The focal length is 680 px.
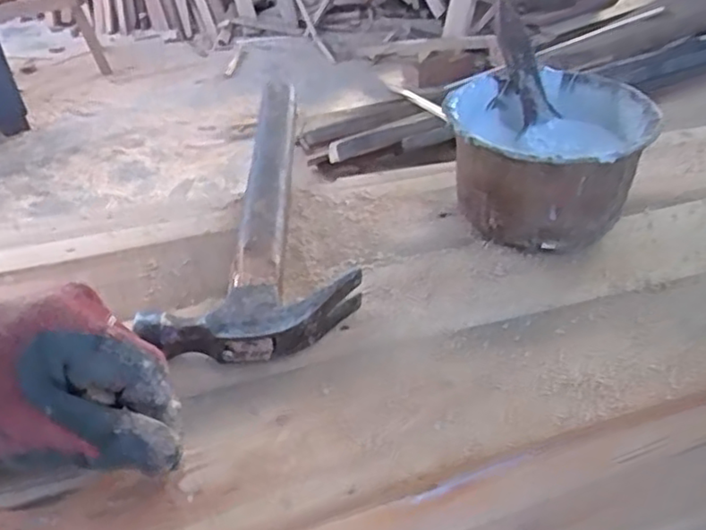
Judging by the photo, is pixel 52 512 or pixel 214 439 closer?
pixel 52 512

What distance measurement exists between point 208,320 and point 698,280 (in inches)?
12.51

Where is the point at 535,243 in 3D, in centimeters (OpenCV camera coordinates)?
(12.4, -1.4, 46.4)

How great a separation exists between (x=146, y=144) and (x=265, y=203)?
235.9 cm

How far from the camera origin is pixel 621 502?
41.1 centimetres

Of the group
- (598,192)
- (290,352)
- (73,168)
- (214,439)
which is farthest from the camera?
(73,168)

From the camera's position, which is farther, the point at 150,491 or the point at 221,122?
the point at 221,122

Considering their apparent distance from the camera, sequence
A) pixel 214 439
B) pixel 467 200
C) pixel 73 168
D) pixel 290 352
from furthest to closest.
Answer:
pixel 73 168
pixel 467 200
pixel 290 352
pixel 214 439

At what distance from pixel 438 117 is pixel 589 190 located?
183.8 centimetres

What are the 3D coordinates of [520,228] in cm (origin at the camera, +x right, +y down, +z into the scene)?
(11.3, -2.4, 45.9)

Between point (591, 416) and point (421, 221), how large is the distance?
0.198m

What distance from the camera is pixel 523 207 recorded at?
1.479 feet

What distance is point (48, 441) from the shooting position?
0.289 metres

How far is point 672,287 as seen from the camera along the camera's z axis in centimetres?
44.5

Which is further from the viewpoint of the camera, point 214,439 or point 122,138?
point 122,138

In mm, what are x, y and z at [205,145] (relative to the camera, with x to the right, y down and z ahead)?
(-563, -456, 2605)

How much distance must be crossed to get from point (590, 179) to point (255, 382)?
0.784 feet

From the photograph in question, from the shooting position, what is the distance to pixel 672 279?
45.0 cm

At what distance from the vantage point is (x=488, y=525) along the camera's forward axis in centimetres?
37.0

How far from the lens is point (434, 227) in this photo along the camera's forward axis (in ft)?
1.635

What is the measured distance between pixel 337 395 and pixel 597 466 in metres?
0.150

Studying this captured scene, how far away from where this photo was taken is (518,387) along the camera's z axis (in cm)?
37.4

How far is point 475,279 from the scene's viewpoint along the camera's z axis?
450 mm
